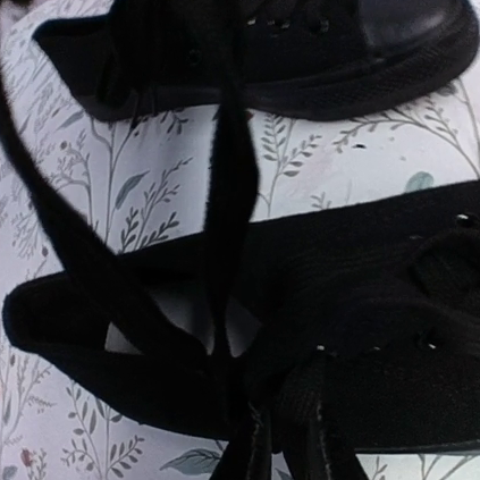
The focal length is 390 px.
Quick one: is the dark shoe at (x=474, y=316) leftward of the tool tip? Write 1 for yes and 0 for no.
0
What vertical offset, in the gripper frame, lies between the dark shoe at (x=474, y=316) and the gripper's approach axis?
Looks like 3.0 centimeters up.
